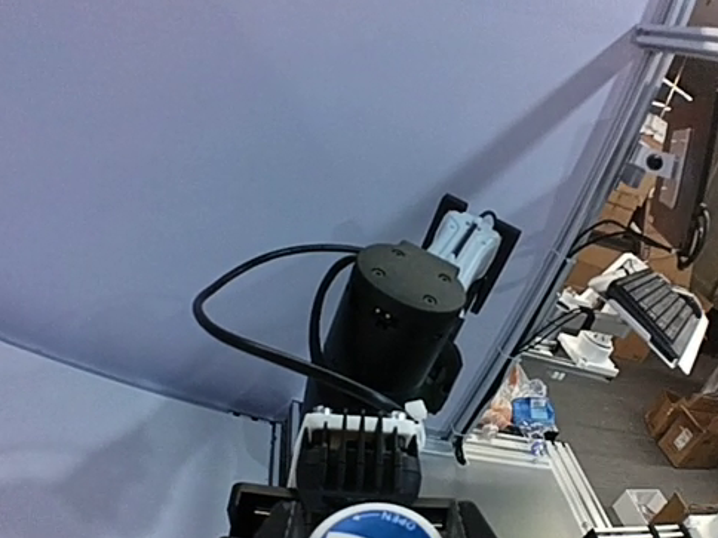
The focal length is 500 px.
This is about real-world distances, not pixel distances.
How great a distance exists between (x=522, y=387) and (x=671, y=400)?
95.20 inches

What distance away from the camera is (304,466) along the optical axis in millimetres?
130

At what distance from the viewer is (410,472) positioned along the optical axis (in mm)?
132

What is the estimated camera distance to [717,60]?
448 mm

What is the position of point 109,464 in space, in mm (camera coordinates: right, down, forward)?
(-318, 248, 556)

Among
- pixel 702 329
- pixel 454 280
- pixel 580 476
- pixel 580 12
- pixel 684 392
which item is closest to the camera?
pixel 454 280

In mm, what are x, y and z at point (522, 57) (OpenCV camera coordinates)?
(212, -277, 595)

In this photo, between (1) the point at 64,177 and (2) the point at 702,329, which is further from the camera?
(2) the point at 702,329

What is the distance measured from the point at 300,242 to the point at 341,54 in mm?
253

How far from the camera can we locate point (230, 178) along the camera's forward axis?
2.077 feet

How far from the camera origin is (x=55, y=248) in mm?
647

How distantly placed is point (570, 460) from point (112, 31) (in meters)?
1.080

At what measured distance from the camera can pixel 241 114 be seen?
601mm

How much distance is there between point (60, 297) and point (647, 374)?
4.116m

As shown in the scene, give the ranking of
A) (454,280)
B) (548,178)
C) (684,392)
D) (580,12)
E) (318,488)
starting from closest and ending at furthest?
(318,488) → (454,280) → (580,12) → (548,178) → (684,392)

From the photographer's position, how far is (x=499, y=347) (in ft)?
2.577

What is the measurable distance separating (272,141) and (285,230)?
0.398 ft

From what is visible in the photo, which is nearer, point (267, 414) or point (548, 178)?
point (548, 178)

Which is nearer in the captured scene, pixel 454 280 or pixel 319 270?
pixel 454 280

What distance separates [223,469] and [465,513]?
0.622 m

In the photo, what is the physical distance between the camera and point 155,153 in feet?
1.995

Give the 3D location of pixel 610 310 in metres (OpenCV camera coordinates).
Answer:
(0.419, 0.070, 0.771)

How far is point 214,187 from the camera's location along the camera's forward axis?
636 millimetres
